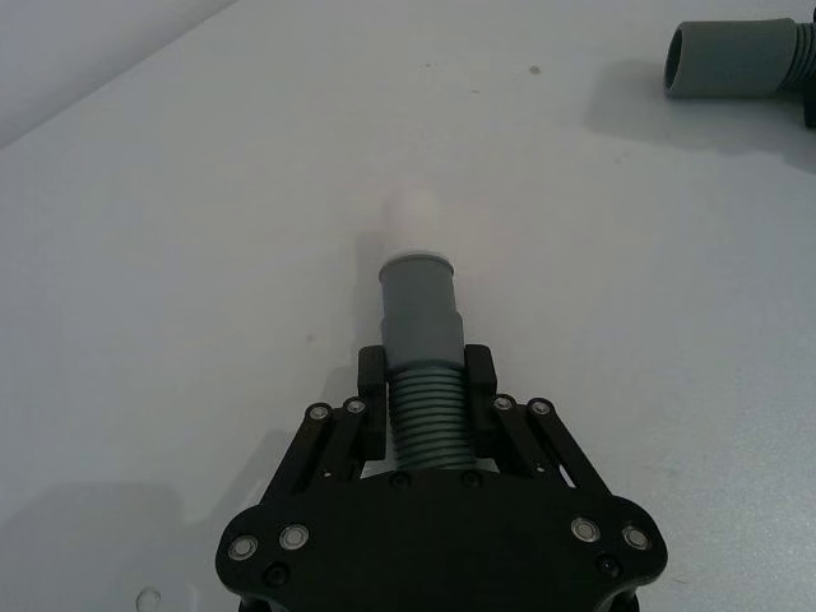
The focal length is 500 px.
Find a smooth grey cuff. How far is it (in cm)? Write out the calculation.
Position in the image: (420, 306)
Opposite edges: (382, 313), (455, 308)
Size in pixels = √((455 − 382)² + (313 − 308)²) = 73 px
Physical size ≈ 2.4 cm
Depth = focal length × physical size / size in pixels = 500 × 2.4 / 73 = 16.4 cm
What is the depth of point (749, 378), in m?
0.172
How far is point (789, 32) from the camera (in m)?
0.208
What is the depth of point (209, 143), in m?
0.249
